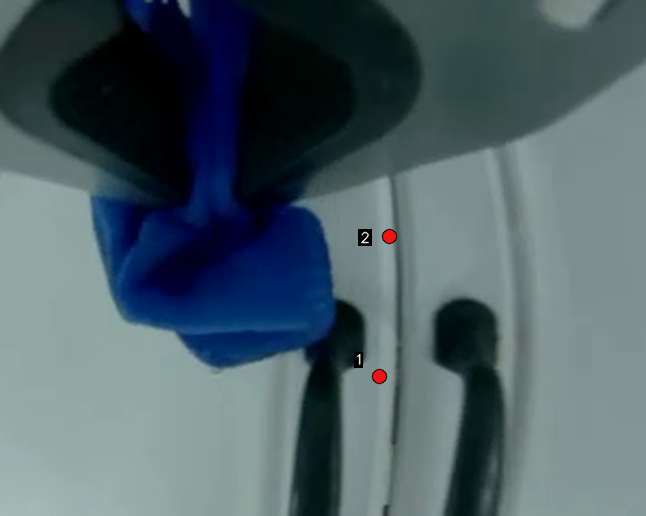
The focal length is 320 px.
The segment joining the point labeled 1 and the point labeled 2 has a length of forty-three millimetres.
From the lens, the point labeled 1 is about ninety-two millimetres away.
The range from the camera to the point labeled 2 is one hundred seven millimetres.
